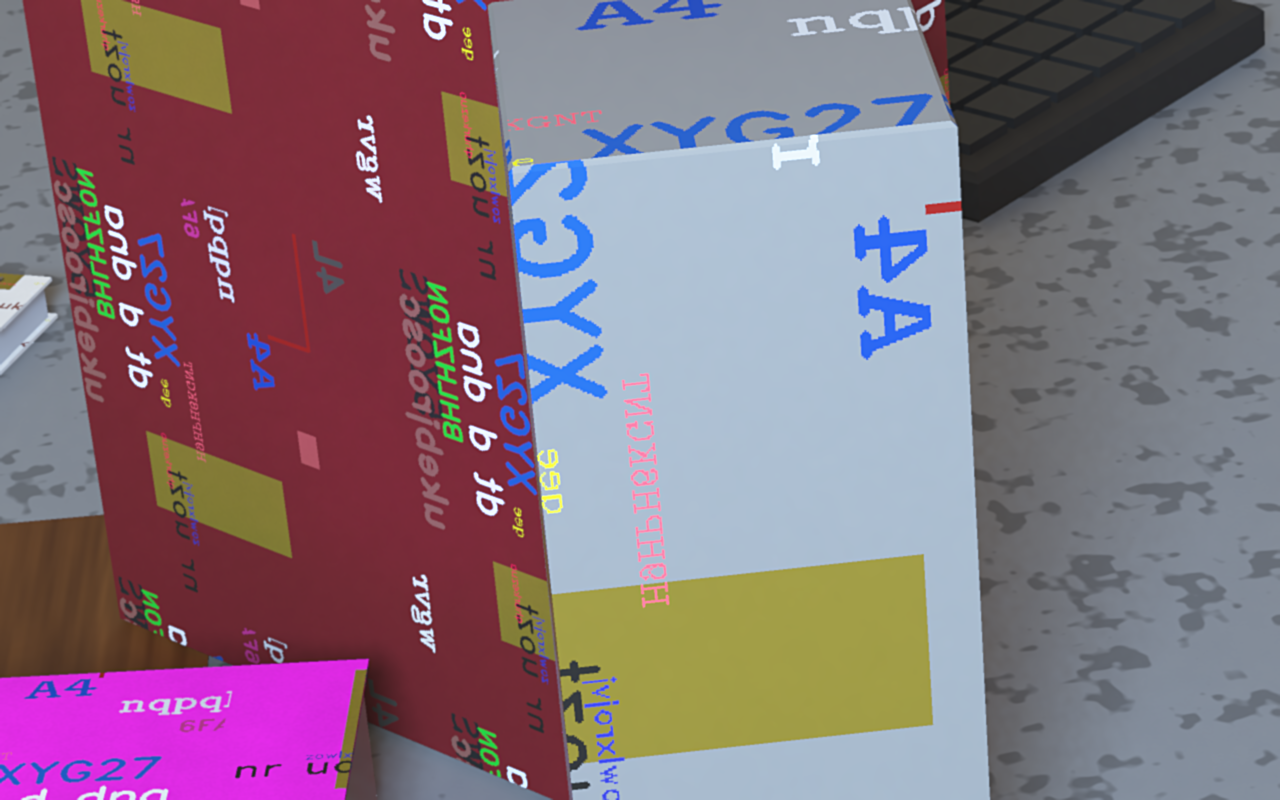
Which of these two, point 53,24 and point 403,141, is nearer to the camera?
point 403,141

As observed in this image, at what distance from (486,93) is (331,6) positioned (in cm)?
4.0

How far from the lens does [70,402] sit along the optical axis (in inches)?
39.69

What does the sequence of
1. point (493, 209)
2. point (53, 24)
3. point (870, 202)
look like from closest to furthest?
point (870, 202) < point (493, 209) < point (53, 24)

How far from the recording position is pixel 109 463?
0.889m

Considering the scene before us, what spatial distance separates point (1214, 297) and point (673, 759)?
14.43 inches

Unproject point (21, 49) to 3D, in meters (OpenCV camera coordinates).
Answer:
(-0.179, -0.102, 1.212)

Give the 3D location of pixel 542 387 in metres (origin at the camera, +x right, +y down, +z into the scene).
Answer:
(-0.015, -0.002, 0.646)

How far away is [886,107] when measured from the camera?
0.638 metres

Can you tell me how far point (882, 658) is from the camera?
673 mm

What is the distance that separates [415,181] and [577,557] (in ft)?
0.473

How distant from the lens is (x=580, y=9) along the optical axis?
2.240ft

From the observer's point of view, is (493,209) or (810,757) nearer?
(810,757)

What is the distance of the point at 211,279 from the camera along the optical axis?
2.752 feet

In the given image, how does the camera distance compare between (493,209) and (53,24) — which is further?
(53,24)

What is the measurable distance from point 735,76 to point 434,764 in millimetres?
240

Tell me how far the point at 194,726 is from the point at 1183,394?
27.4 centimetres

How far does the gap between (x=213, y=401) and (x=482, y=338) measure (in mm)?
88

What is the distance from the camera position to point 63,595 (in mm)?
923

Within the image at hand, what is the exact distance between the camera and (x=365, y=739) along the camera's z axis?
82.1 cm

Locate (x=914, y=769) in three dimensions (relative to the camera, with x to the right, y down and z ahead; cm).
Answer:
(4.5, 6.0, 68.3)

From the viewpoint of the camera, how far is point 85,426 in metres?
0.996

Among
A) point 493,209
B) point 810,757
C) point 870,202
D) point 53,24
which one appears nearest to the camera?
point 870,202
